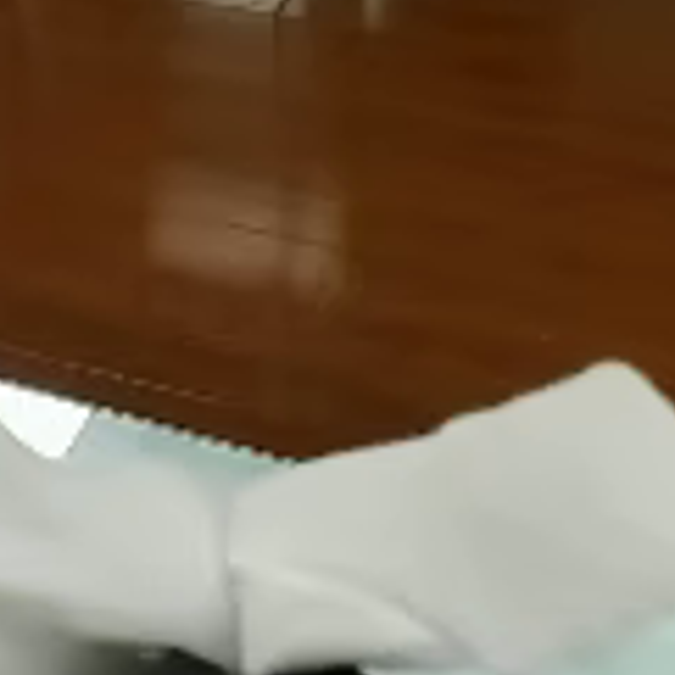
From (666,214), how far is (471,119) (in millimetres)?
190

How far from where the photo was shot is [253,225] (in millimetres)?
1023

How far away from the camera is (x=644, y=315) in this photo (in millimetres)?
948

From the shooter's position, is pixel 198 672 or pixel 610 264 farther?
pixel 610 264

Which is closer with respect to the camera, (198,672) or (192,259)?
(198,672)

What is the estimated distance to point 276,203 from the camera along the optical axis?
1.04m

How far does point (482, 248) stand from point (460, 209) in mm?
47

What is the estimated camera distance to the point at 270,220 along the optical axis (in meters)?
1.03

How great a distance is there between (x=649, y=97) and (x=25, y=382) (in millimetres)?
587

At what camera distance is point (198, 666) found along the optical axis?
0.17 metres

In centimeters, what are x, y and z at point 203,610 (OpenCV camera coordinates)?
(-1.7, 3.4, 15.7)

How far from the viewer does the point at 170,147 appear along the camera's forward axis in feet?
3.58

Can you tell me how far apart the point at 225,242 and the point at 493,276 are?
0.21 meters

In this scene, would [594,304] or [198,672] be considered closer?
[198,672]

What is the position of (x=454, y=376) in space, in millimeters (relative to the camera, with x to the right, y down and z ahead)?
(82, 28, 911)

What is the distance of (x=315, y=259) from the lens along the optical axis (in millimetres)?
994

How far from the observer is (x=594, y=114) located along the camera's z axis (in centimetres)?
111.3

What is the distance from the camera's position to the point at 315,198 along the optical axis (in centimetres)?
104.5

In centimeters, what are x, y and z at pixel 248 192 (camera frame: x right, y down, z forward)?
(-7.3, -11.9, 105.0)

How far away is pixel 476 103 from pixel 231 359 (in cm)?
35.7

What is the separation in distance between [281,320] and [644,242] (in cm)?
28.5
